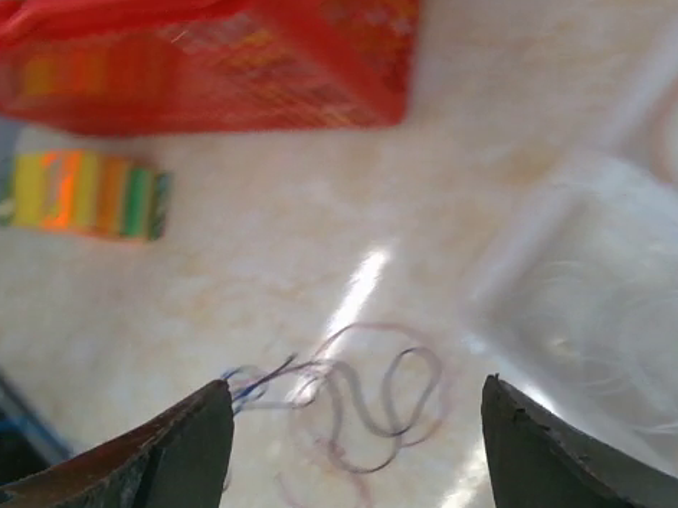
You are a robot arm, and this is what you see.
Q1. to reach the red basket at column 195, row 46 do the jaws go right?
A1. no

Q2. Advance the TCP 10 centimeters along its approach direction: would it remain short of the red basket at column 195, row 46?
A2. yes

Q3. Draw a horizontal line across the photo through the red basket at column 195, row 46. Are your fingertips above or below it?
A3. below

